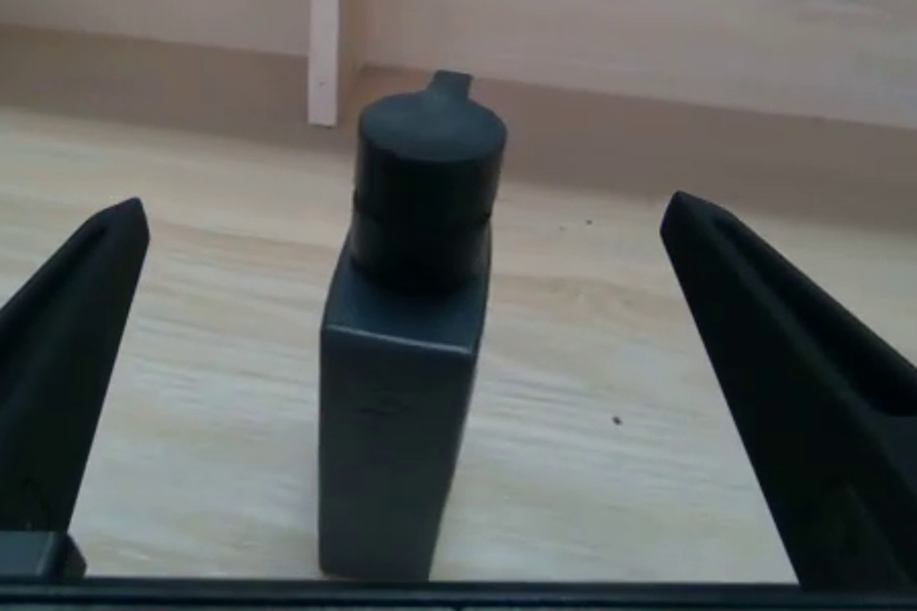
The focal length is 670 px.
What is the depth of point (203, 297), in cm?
30.0
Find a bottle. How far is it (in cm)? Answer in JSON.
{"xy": [411, 283], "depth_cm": 14.3}
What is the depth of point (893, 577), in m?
0.067
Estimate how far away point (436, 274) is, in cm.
14.1
